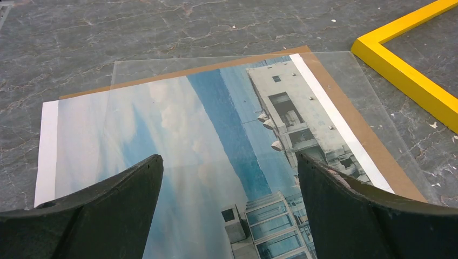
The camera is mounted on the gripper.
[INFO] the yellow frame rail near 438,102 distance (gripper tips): 0.261 m
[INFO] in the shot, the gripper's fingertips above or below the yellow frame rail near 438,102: below
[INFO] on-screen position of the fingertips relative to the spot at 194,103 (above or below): below
